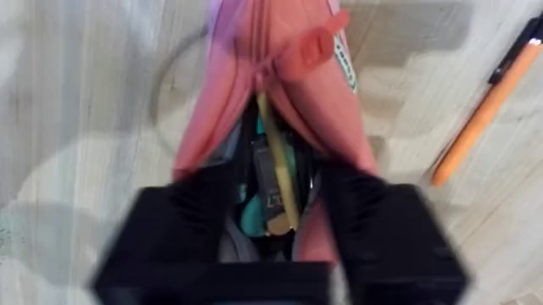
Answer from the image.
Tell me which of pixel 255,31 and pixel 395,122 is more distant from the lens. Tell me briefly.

Of pixel 255,31 and pixel 395,122, the one with the larger depth is pixel 395,122.

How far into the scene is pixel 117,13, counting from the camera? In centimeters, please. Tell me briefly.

Measured from the camera, pixel 117,13 is 22.0 cm away.

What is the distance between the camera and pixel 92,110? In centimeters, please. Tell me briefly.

Seen from the camera, pixel 92,110 lies at a depth of 25.5 cm.

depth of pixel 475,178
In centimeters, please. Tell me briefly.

The depth of pixel 475,178 is 24.1 cm.

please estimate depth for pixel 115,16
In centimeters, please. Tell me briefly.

From the viewpoint of this photo, pixel 115,16 is 22.1 cm away.

